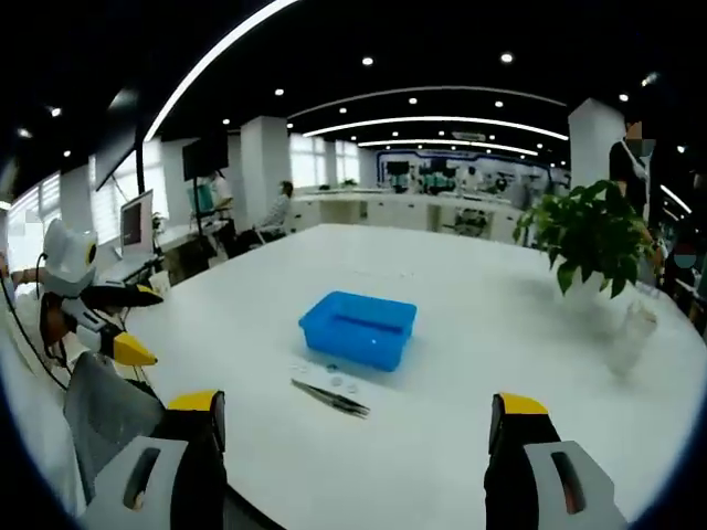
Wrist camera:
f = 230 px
> Give the depth of pixel x=398, y=156 relative to the camera.
18.0 ft.
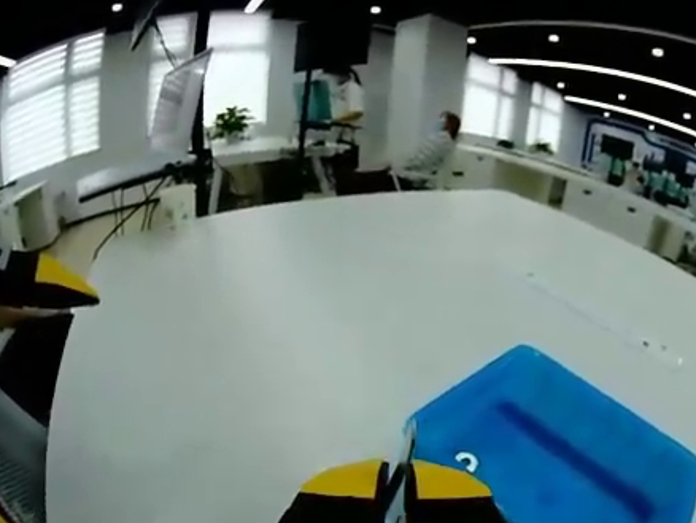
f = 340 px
> Give the depth of pixel x=312, y=472 relative to the camera.
0.6 ft.
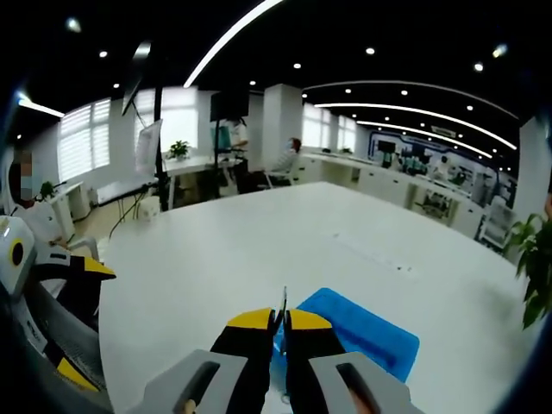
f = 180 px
> Give the depth of pixel x=189, y=247 relative to the camera.
1.3 ft.
